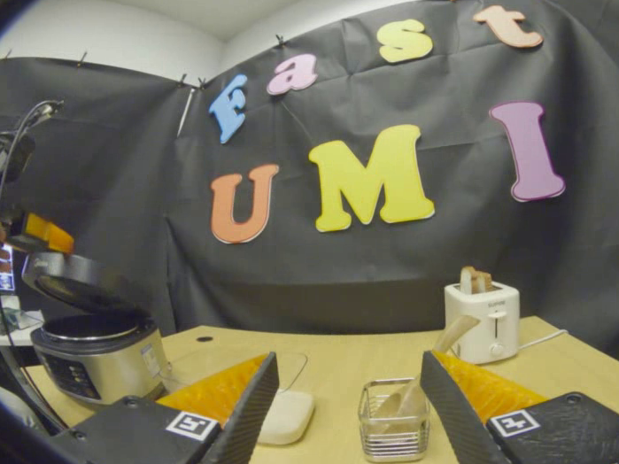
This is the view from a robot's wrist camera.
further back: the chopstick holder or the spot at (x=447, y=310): the spot at (x=447, y=310)
